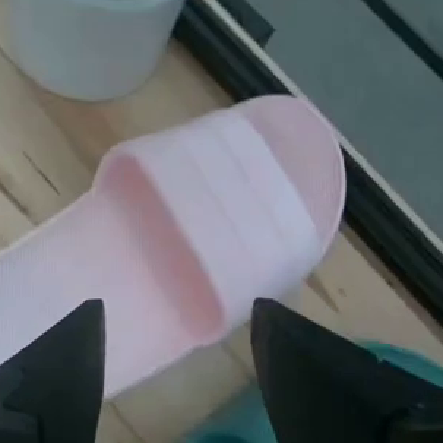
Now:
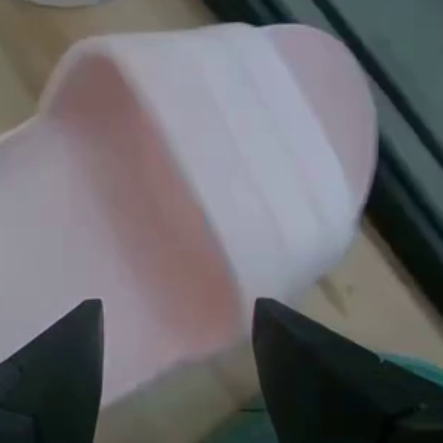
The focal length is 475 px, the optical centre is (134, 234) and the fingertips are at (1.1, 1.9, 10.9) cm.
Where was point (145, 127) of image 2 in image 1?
[156, 200]
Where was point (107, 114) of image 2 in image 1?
[133, 191]
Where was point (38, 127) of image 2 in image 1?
[91, 200]
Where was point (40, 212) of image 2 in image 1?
[96, 254]
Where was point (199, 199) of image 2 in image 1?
[192, 245]
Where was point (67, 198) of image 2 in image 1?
[114, 244]
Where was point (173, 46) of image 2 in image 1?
[173, 141]
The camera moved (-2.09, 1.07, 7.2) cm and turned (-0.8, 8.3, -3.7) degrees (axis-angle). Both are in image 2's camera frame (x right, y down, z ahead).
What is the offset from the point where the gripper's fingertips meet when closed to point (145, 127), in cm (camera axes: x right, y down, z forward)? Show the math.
Same point in image 1: (156, 200)
Lens distortion: small
Corrected for the turn = (156, 200) rotated by (0.8, -8.3, 3.7) degrees = (89, 192)
Parallax in y = 192 - 127 = 65 px
Pixels from centre = 192 - 234 = -42 px
Depth = (focal length × move down - pixels from centre × move ahead) / parallax = (475 × 1.07 - (-42) × 7.2) / 65 = (508.25 - (-302.4)) / 65 = 810.65 / 65 = 12.5 cm
Right of the camera = (x - centre x) × depth / focal length = (145 - 134) × 12.5 / 475 = 0.3 cm
Down from the camera = (y - centre y) × depth / focal length = (127 - 234) × 12.5 / 475 = -2.8 cm
From the fingertips = (right, down, depth) - fingertips = (0.3, -2.8, 12.5) - (1.1, 1.9, 10.9) = (-0.8, -4.7, 1.6) cm
Between the fingers? no
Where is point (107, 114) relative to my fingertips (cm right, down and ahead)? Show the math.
Same point in image 1: (133, 191)
Lens distortion: small
Corrected for the turn = (133, 191) rotated by (0.8, -8.3, 3.7) degrees = (67, 182)
Parallax in y = 182 - 114 = 68 px
Pixels from centre = 182 - 234 = -52 px
Depth = (focal length × move down - pixels from centre × move ahead) / parallax = (475 × 1.07 - (-52) × 7.2) / 68 = (508.25 - (-374.4)) / 68 = 882.65 / 68 = 13.0 cm
Right of the camera = (x - centre x) × depth / focal length = (107 - 134) × 13.0 / 475 = -0.7 cm
Down from the camera = (y - centre y) × depth / focal length = (114 - 234) × 13.0 / 475 = -3.3 cm
From the fingertips = (right, down, depth) - fingertips = (-0.7, -3.3, 13.0) - (1.1, 1.9, 10.9) = (-1.8, -5.2, 2.1) cm
Between the fingers? no
